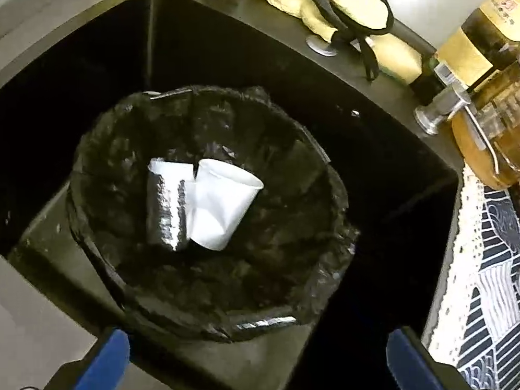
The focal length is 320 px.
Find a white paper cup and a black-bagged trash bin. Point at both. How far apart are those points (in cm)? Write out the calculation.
White paper cup: at (225, 190), depth ≈ 34.3 cm
Black-bagged trash bin: at (280, 253), depth ≈ 34.6 cm
Gap in the image plane ≈ 9.0 cm
Depth gap = 34.6 - 34.3 = 0.3 cm
Total distance = √(gap in the image plane² + depth gap²) = √(9.0² + 0.3²) = 9.0 cm
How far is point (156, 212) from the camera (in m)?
0.331
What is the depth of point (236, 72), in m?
0.326
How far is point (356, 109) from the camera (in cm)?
30.0
